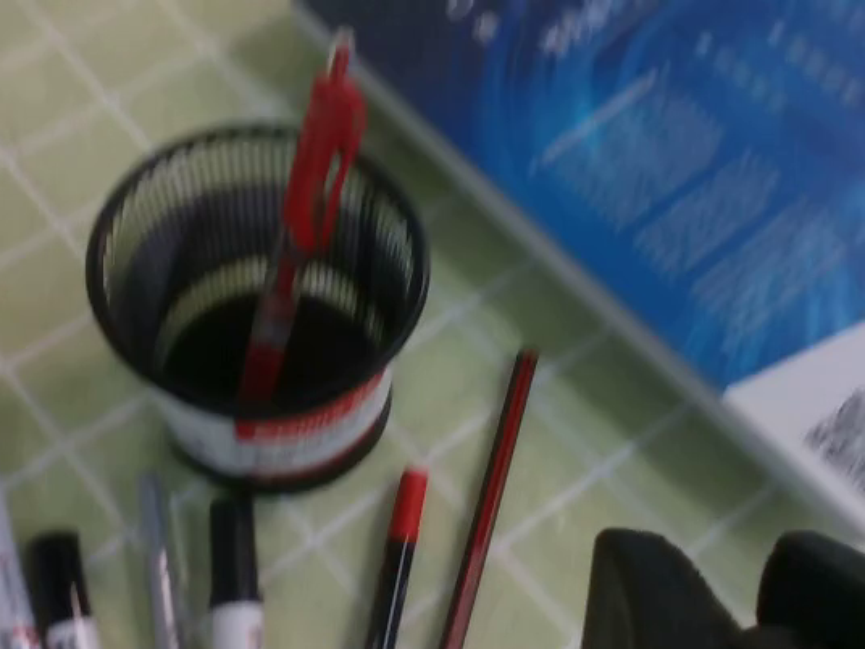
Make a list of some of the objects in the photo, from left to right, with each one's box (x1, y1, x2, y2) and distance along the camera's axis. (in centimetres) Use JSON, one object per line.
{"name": "black mesh pen holder", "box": [87, 126, 429, 491], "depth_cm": 30.3}
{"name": "red pen", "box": [239, 32, 366, 402], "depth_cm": 26.1}
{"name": "blue box", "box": [297, 0, 865, 530], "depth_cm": 34.8}

